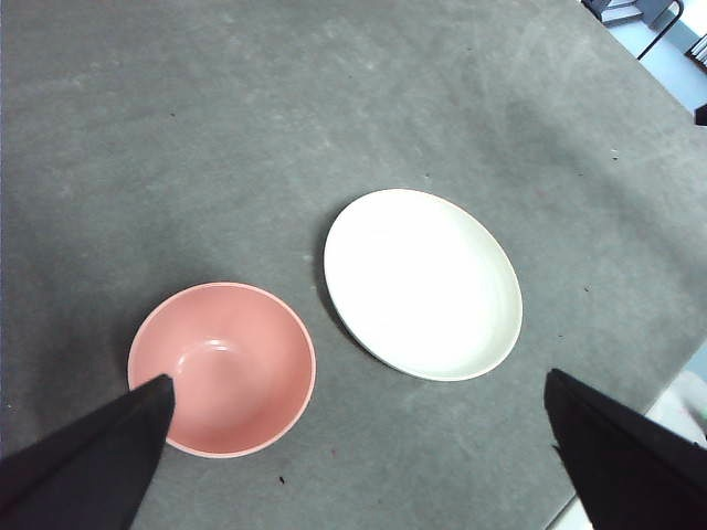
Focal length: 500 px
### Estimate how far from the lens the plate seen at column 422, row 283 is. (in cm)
Approximately 49.6 centimetres.

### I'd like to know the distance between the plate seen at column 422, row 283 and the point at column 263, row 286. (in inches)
Approximately 6.2 inches.

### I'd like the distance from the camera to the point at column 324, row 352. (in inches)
Approximately 16.9 inches.

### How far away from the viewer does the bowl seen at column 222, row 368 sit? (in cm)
Approximately 38.7 centimetres.

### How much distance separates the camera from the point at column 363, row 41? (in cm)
Approximately 67.6 centimetres.

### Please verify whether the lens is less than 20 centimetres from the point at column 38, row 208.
Nope.

